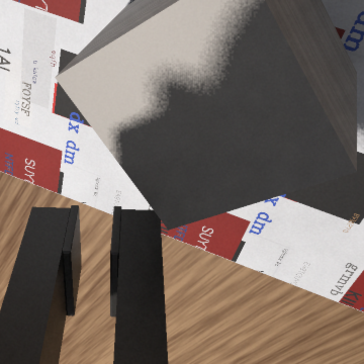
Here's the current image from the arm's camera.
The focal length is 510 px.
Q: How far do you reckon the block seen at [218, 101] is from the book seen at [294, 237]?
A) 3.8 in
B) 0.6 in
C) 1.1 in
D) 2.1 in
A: A
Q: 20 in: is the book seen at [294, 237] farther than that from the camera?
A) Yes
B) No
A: B
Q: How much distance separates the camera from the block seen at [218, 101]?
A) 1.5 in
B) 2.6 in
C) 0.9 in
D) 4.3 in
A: D
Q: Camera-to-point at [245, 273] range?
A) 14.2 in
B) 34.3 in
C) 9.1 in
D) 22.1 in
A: C
